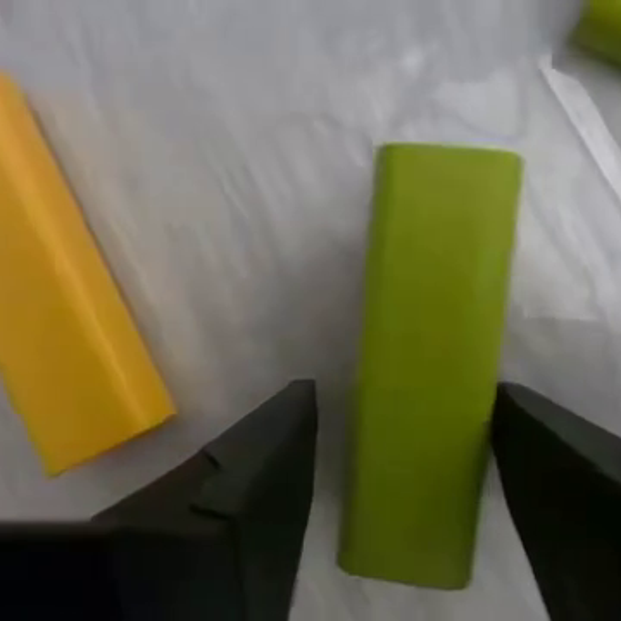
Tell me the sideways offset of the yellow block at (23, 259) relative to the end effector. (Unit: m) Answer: left 0.067 m
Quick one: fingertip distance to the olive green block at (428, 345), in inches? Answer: approximately 1.2 in
